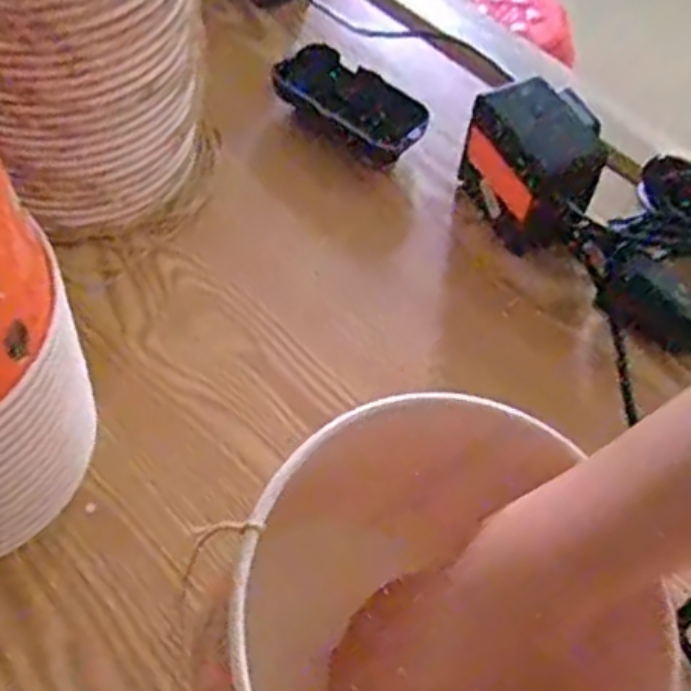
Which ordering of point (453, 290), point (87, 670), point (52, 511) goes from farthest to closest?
point (453, 290), point (52, 511), point (87, 670)

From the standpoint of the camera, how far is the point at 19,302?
0.364 meters

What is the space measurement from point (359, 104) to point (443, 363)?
0.638 ft

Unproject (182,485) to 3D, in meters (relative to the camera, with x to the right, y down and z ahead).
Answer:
(-0.087, 0.075, 0.469)

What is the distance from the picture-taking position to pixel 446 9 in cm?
77.6

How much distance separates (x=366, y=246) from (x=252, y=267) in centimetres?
7.4

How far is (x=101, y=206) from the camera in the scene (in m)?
0.556

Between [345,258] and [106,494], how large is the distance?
21.6 centimetres

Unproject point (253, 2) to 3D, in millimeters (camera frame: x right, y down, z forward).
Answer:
(-71, -255, 712)

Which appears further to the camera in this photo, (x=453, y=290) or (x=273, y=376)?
(x=453, y=290)

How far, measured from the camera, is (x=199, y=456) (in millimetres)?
481

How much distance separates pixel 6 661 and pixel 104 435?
13.1cm

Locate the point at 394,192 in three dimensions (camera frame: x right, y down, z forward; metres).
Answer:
(0.031, -0.098, 0.611)

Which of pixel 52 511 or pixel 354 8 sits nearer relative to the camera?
pixel 52 511

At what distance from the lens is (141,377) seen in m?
0.506

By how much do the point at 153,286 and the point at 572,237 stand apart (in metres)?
0.252

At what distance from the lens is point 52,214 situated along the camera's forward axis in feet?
1.780

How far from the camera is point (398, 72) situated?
68.3 centimetres

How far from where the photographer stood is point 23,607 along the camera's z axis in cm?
41.8

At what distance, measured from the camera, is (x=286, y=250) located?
0.576 meters

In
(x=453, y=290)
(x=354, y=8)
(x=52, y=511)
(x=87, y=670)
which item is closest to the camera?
(x=87, y=670)

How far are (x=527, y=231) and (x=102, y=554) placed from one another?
316 mm

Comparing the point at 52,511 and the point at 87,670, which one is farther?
the point at 52,511
